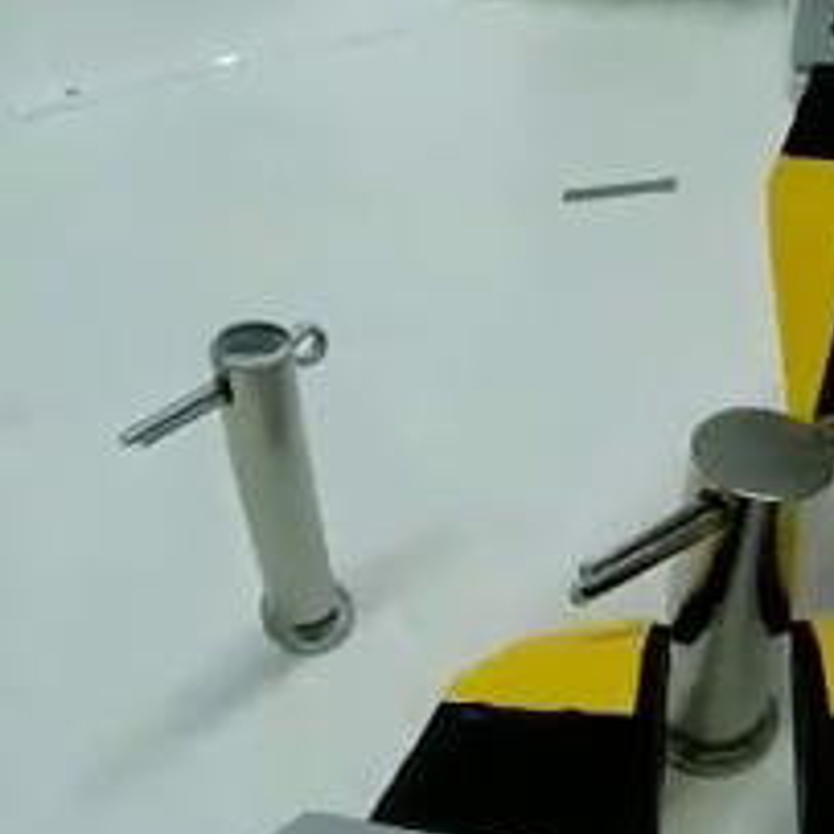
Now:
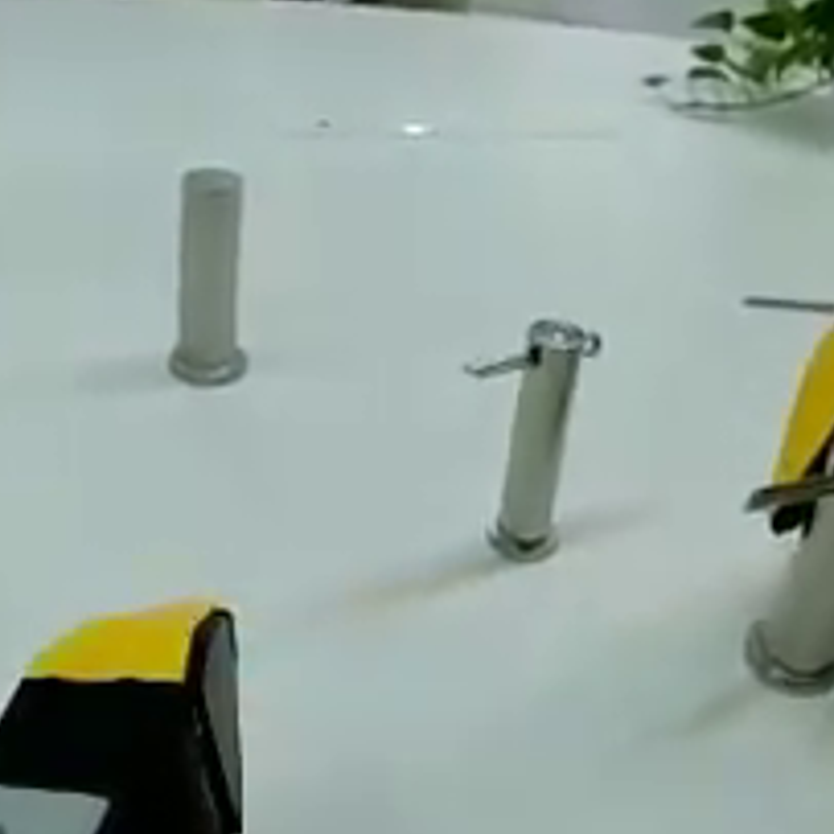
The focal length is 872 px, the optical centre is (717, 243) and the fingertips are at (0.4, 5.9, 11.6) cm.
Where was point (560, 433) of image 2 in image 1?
[296, 471]
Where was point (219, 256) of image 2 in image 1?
out of view
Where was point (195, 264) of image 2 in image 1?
out of view
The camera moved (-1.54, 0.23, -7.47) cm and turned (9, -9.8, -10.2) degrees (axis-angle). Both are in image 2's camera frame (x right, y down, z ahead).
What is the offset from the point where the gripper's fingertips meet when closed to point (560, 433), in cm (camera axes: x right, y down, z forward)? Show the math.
In image 1: (296, 471)
Lens distortion: too large to triangulate
Depth ≈ 20.5 cm
Right of the camera ≈ -3.8 cm
Down from the camera ≈ 4.6 cm
Offset = (right, down, depth) − fingertips = (-3.8, 4.6, 20.5) − (0.4, 5.9, 11.6) = (-4.2, -1.3, 8.9) cm
Would closing now pinch that exact spot? no
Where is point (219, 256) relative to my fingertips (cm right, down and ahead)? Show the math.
In image 1: out of view, so can't triangulate
Depth ≈ 22.8 cm
Right of the camera ≈ -14.8 cm
Down from the camera ≈ 0.4 cm
Offset = (right, down, depth) − fingertips = (-14.8, 0.4, 22.8) − (0.4, 5.9, 11.6) = (-15.2, -5.5, 11.2) cm
Would closing now pinch that exact spot? no
